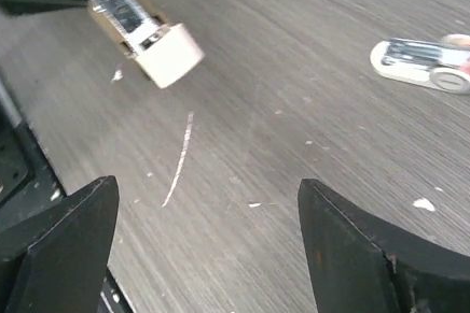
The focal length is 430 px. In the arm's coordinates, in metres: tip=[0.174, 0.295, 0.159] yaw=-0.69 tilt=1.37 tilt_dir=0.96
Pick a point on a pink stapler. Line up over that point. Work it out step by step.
Pink stapler: pixel (452, 65)
Where the gripper would land: (300, 261)
Gap right in the image ≈ 0.110 m
Gap up in the image ≈ 0.104 m
Image right, in the arm's axes = (cos(yaw), sin(yaw)) = (cos(-0.69), sin(-0.69)) = (0.771, -0.637)
Image up, in the arm's axes = (-sin(yaw), cos(yaw)) = (0.637, 0.771)
Move = gap right · image right + gap up · image up = 0.110 · (0.771, -0.637) + 0.104 · (0.637, 0.771) = (0.151, 0.010) m
New position = tip + move = (0.174, 0.295) + (0.151, 0.010) = (0.325, 0.305) m
Distance to move = √(0.151² + 0.010²) = 0.151 m
Lined up before the move (within 0.02 m)? 0.151 ≥ 0.02, so no
